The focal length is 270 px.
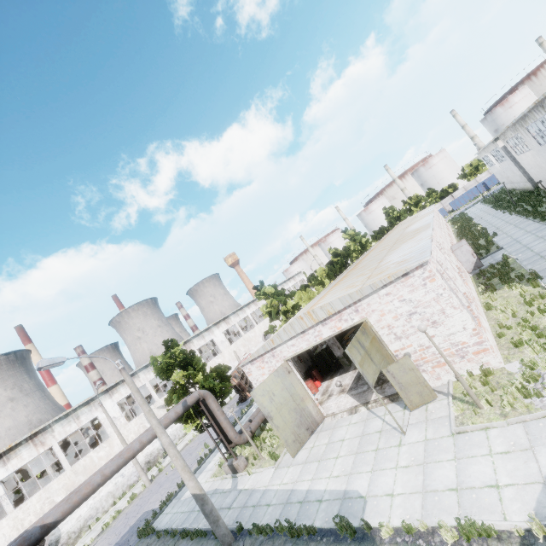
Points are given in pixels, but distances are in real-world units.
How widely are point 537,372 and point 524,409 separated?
171cm

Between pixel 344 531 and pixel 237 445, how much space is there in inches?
485

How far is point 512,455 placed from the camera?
7438 millimetres

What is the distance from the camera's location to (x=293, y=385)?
15422mm

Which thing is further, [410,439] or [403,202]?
[403,202]

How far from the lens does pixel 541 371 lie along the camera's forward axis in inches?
352

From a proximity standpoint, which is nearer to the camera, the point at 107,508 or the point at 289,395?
the point at 289,395

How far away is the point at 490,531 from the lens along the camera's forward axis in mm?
6148

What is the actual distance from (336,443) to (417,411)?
4074 millimetres

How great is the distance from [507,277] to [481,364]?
9084 mm

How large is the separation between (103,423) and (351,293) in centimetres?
3061

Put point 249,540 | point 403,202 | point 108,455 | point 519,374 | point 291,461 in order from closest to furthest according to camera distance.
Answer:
point 519,374 < point 249,540 < point 291,461 < point 108,455 < point 403,202

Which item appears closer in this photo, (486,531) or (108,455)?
(486,531)

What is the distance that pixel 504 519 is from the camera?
6.27m

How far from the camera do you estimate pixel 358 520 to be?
337 inches

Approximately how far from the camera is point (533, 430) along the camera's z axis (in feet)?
25.2

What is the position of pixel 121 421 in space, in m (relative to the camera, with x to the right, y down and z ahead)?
(-16.55, 16.17, 29.83)

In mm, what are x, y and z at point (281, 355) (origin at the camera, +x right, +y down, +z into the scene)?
(522, 4799, 15914)

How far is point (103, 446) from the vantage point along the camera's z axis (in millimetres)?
27703

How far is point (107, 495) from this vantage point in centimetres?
2600

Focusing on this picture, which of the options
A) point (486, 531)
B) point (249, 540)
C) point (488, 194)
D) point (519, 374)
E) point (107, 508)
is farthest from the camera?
point (488, 194)

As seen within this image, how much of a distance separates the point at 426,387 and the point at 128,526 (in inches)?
900

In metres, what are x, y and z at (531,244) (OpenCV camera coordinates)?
(18.39, -2.03, 19.39)
